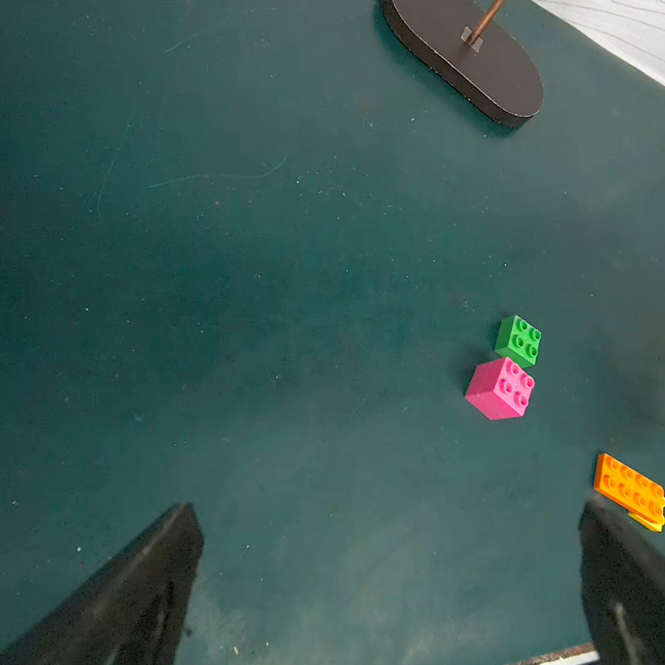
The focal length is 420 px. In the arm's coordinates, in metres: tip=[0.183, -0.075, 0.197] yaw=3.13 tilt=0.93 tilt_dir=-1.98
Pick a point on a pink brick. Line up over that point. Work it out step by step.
Pink brick: at (501, 383)
Going straight down, the gripper lands at: (250, 491)
Gap right in the image ≈ 0.168 m
Gap up in the image ≈ 0.067 m
Image right, in the arm's axes = (cos(yaw), sin(yaw)) = (cos(3.13), sin(3.13)) = (-1.000, 0.012)
Image up, in the arm's axes = (-sin(yaw), cos(yaw)) = (-0.012, -1.000)
Move = gap right · image right + gap up · image up = 0.168 · (-1.000, 0.012) + 0.067 · (-0.012, -1.000) = (-0.169, -0.065) m
Goal = tip + move = (0.183, -0.075) + (-0.169, -0.065) = (0.014, -0.140) m
Distance to move = √((-0.169)² + (-0.065)²) = 0.181 m
Lined up before the move (within 0.02 m)? 0.181 ≥ 0.02, so no
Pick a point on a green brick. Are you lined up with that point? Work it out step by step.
Green brick: at (518, 345)
Going straight down, the gripper lands at: (250, 491)
Gap right in the image ≈ 0.204 m
Gap up in the image ≈ 0.102 m
Image right, in the arm's axes = (cos(yaw), sin(yaw)) = (cos(3.13), sin(3.13)) = (-1.000, 0.012)
Image up, in the arm's axes = (-sin(yaw), cos(yaw)) = (-0.012, -1.000)
Move = gap right · image right + gap up · image up = 0.204 · (-1.000, 0.012) + 0.102 · (-0.012, -1.000) = (-0.205, -0.100) m
Goal = tip + move = (0.183, -0.075) + (-0.205, -0.100) = (-0.022, -0.175) m
Distance to move = √((-0.205)² + (-0.100)²) = 0.228 m
Lined up (within 0.02 m)? 0.228 ≥ 0.02, so no
